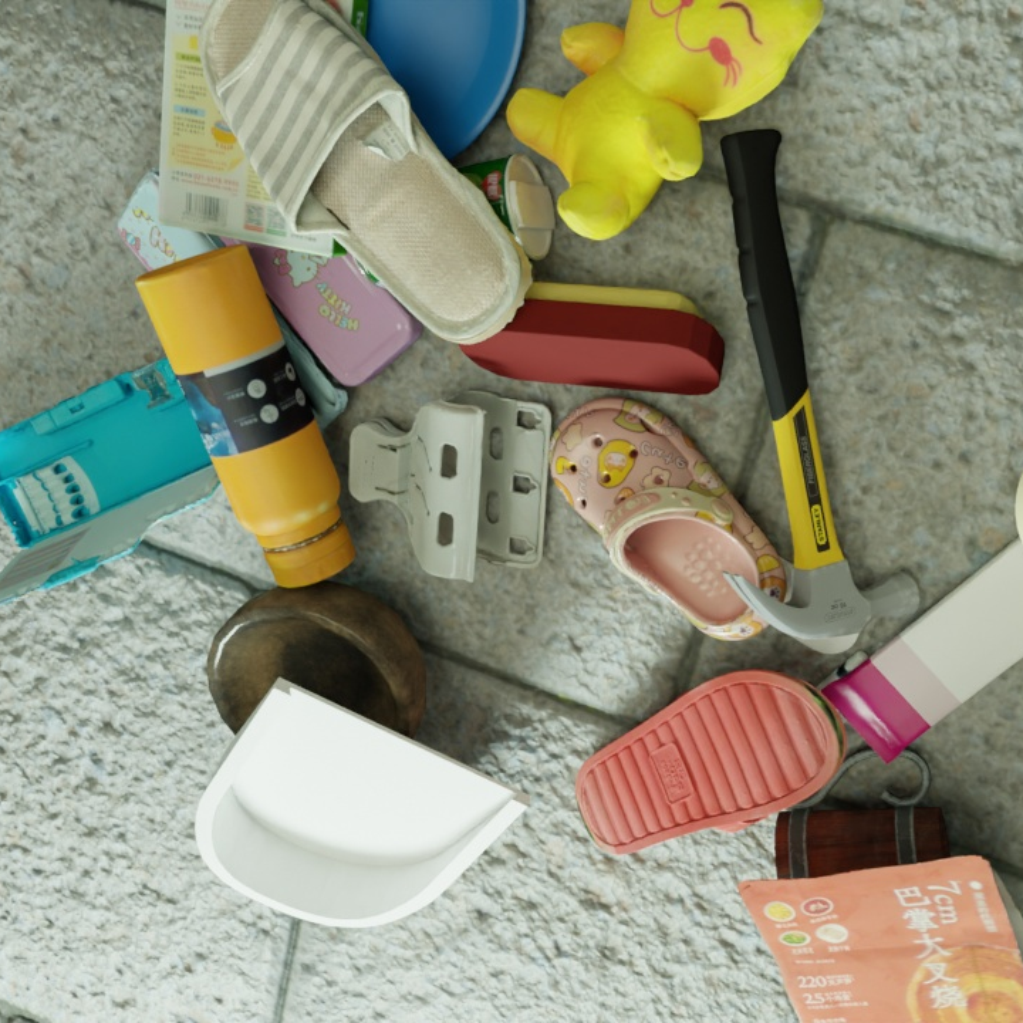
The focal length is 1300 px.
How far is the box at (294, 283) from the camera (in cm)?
91.9
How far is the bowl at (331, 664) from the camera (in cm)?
97.0
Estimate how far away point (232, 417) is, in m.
0.871
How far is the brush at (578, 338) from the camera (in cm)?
84.3
